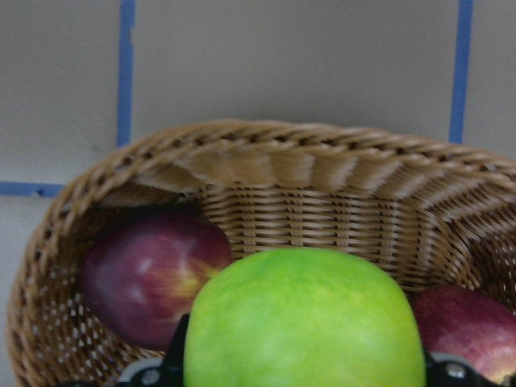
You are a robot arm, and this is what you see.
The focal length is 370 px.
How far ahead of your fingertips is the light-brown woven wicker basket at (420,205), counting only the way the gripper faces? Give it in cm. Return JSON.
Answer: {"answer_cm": 10.1}
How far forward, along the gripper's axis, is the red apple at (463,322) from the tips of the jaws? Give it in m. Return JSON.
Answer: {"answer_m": 0.055}
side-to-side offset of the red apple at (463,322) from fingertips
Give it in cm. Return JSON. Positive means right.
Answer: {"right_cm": 10.6}
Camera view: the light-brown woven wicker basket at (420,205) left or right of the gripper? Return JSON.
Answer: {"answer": "right"}
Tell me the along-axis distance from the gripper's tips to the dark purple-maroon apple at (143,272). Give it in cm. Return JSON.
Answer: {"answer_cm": 4.1}
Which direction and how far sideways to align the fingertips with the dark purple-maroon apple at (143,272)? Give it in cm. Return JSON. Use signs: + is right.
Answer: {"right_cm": -7.4}
